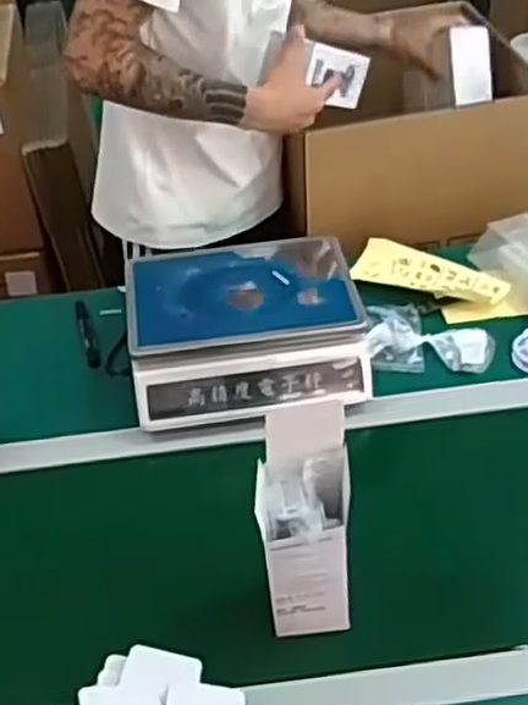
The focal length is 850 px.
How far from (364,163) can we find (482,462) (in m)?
0.49

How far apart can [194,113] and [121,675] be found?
2.190 ft

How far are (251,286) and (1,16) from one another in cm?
105.9

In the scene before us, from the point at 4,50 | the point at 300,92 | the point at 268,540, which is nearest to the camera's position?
the point at 268,540

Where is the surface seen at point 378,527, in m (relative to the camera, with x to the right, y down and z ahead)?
(0.178, 0.275, 1.332)

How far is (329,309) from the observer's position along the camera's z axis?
102.1 centimetres

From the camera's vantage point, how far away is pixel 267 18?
1.17 m

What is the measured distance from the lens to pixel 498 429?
3.941 ft

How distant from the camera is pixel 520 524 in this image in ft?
3.92

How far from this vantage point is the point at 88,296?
121.7 centimetres

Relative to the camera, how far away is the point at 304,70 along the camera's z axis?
108.2 cm

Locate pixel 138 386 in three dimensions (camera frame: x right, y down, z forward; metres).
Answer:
(-0.147, 0.040, 0.985)

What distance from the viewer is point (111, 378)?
1096 millimetres

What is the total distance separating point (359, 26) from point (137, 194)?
487mm

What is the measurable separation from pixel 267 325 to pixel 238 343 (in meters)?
0.04

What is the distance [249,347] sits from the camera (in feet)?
3.29

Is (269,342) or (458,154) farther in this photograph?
(458,154)

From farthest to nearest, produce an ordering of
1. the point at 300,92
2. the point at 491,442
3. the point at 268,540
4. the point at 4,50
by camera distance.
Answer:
1. the point at 4,50
2. the point at 491,442
3. the point at 300,92
4. the point at 268,540

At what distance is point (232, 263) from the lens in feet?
3.62

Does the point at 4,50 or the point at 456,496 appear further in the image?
the point at 4,50

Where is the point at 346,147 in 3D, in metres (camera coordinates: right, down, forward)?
(0.126, -0.316, 1.321)

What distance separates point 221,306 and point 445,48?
64.9 cm
